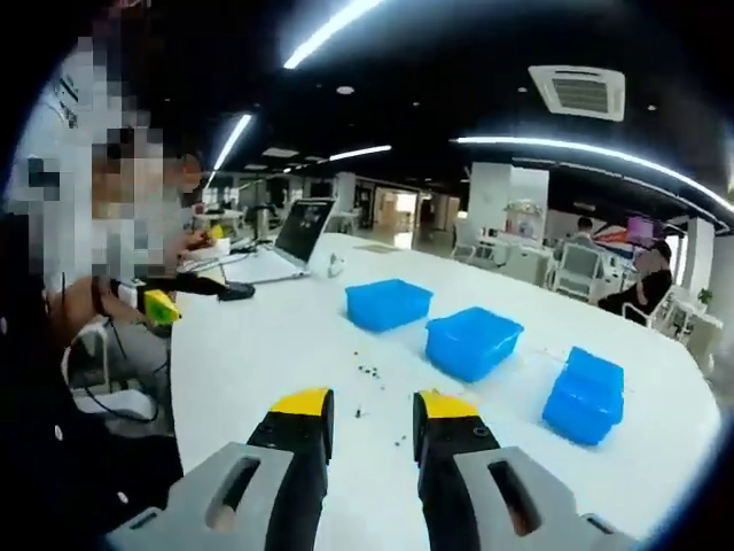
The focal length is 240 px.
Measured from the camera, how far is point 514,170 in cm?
341.4

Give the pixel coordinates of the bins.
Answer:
(388,303)

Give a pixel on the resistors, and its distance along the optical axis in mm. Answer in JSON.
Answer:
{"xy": [373, 370], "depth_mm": 332}

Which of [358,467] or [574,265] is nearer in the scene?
[358,467]

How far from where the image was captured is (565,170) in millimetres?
3460

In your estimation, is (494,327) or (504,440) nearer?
(504,440)

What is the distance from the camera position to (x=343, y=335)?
0.420 meters

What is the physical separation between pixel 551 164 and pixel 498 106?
2.492m

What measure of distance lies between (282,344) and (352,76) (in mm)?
3099

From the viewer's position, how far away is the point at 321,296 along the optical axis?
58.3 cm

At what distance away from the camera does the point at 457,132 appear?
3.362 meters

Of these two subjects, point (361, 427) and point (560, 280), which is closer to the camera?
point (361, 427)

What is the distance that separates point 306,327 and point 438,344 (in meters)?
0.236

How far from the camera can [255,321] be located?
0.423 m

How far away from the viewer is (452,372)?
1.089 ft

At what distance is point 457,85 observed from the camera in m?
2.025

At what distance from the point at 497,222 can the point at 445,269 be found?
4.272m

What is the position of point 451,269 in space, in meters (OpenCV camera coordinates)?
(0.345, -0.035, 1.014)

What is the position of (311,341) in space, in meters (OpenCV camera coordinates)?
(-0.100, 0.107, 0.387)
